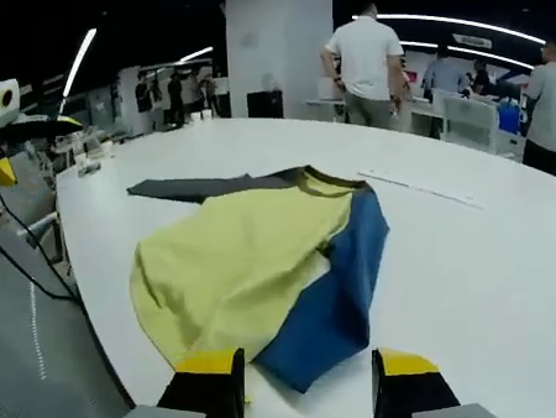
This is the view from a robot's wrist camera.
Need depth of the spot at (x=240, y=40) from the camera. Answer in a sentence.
From the viewpoint of this photo, the spot at (x=240, y=40) is 286.3 cm away.

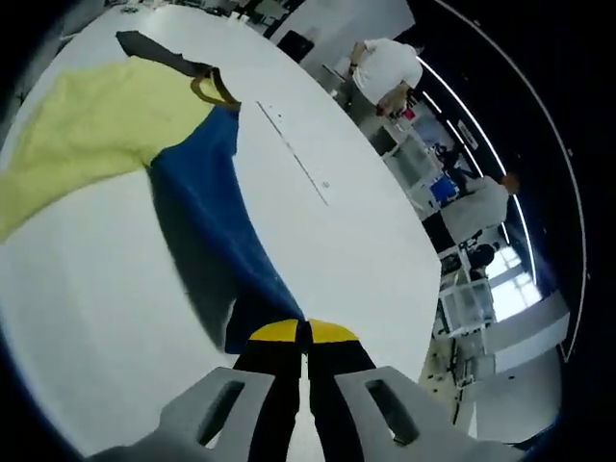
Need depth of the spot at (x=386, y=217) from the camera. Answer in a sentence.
From the viewpoint of this photo, the spot at (x=386, y=217) is 52.8 cm away.

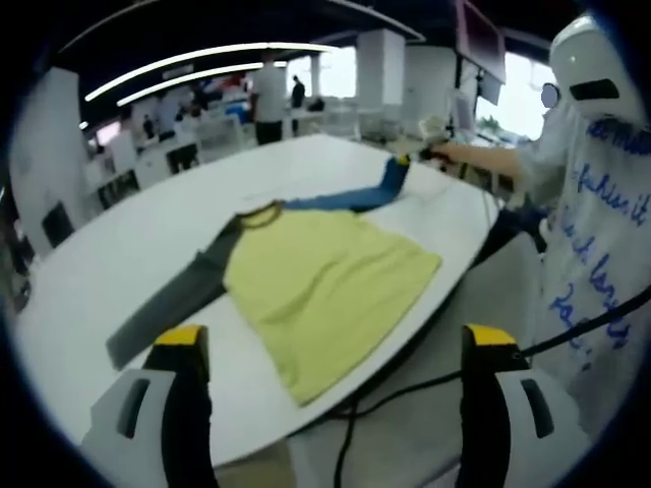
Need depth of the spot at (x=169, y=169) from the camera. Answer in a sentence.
From the viewpoint of this photo, the spot at (x=169, y=169) is 169.4 cm away.

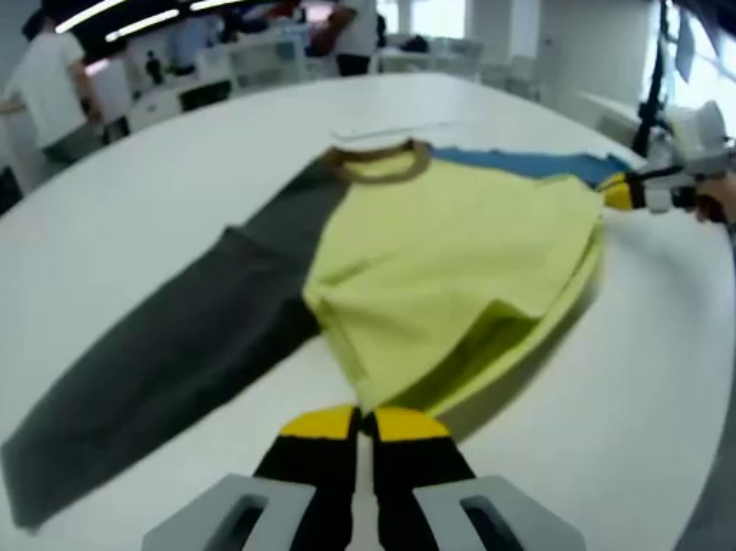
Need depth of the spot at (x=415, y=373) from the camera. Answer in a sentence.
From the viewpoint of this photo, the spot at (x=415, y=373) is 13.8 cm away.

